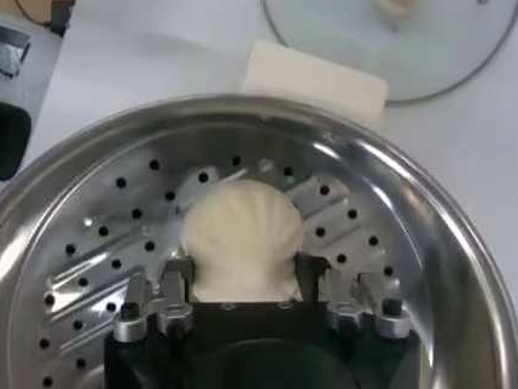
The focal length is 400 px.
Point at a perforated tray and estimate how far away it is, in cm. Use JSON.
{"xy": [105, 259], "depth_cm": 25.8}
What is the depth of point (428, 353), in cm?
24.4
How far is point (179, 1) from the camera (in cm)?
41.3
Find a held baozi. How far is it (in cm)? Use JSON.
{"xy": [242, 238], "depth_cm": 21.9}
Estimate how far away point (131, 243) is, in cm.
26.1
